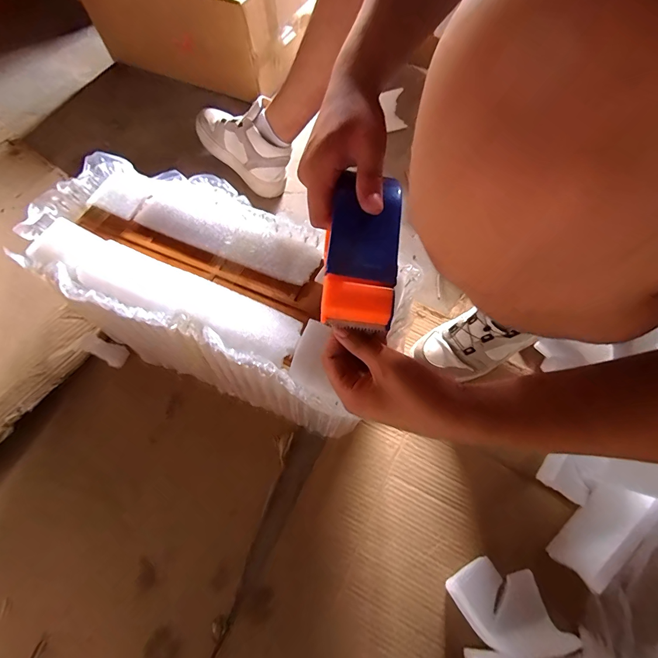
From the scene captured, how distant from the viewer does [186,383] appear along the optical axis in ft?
2.05

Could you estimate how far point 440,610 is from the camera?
481mm

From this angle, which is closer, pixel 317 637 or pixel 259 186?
pixel 317 637

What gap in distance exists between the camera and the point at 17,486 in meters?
0.53

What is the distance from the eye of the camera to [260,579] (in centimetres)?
50.1

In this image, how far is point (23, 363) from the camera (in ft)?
1.89

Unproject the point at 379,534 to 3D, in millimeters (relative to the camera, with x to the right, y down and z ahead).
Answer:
(76, 308, 527)

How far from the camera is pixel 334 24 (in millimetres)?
605

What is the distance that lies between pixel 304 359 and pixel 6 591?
0.54 meters

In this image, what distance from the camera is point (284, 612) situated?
486mm

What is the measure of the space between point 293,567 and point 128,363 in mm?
434

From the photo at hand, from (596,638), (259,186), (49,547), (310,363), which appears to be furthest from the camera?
(259,186)

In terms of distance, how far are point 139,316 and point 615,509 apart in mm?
678

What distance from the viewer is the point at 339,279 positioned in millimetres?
291

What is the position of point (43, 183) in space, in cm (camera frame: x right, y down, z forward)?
(-66.3, -33.9, 81.8)

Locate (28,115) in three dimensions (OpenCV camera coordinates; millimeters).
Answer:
(-808, -574, 948)

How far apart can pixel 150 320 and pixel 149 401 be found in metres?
0.25

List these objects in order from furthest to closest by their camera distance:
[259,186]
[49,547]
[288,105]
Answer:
[259,186]
[288,105]
[49,547]

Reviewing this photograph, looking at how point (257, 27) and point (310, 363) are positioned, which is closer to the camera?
point (310, 363)

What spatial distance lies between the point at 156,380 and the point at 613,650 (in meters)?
0.74

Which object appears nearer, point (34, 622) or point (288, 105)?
point (34, 622)

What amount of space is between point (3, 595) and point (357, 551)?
495 millimetres

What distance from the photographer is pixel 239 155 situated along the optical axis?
2.455ft
